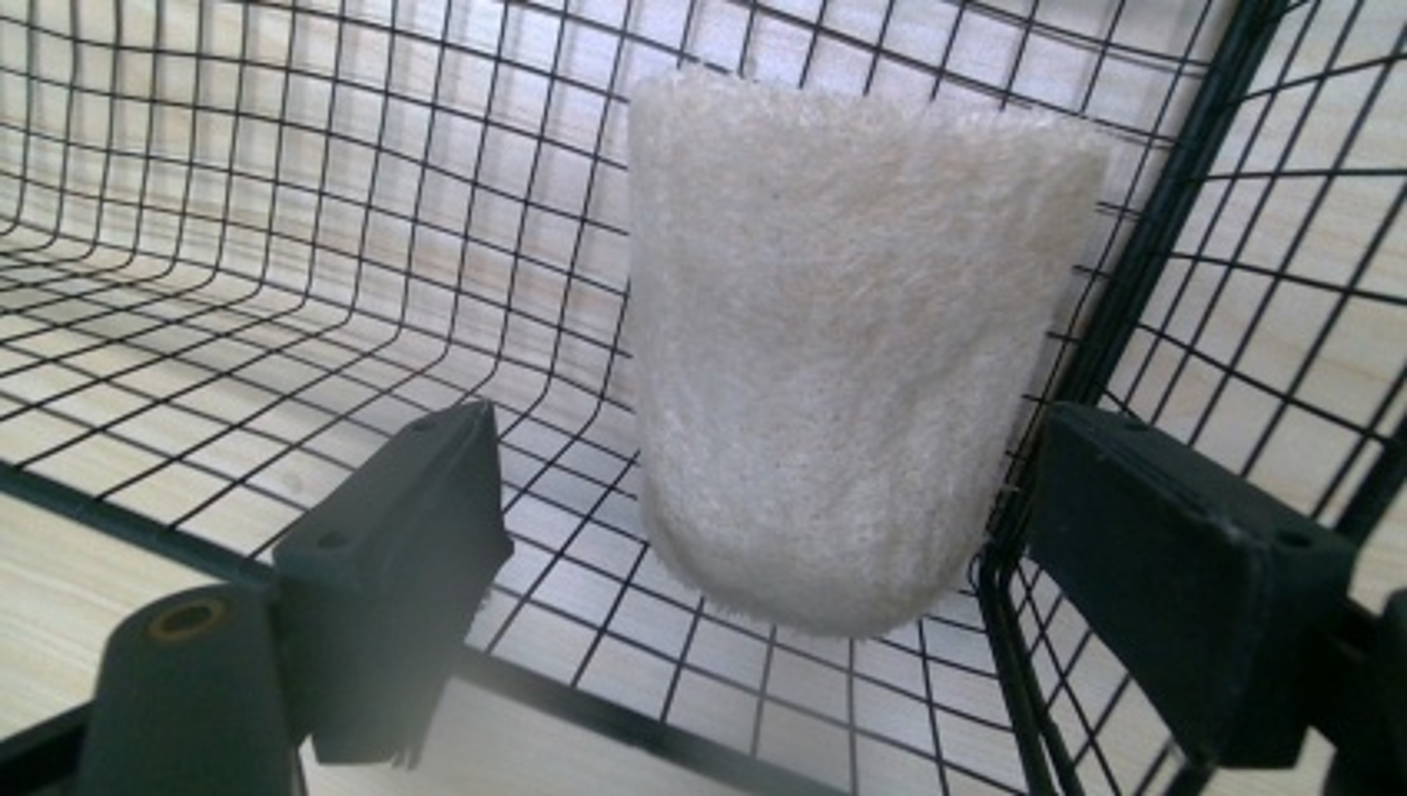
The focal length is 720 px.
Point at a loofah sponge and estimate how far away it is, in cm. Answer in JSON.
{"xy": [857, 237], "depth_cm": 7.1}
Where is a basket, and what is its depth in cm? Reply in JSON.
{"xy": [313, 213], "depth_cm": 17.4}
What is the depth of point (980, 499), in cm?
8.6
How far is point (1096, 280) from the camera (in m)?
0.138
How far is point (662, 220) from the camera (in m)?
0.077
